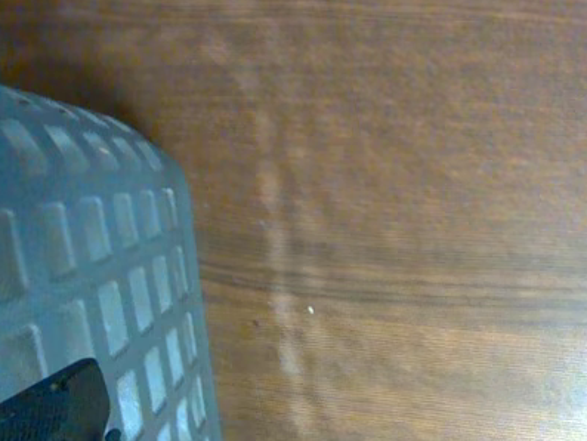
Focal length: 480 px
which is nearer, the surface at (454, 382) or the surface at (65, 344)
the surface at (65, 344)
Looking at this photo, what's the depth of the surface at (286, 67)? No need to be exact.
0.29 m
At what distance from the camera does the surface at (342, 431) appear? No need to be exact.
0.31 m
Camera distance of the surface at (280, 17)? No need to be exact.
0.28 m
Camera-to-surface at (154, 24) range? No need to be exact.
0.30 m
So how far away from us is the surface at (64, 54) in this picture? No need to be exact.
0.32 m
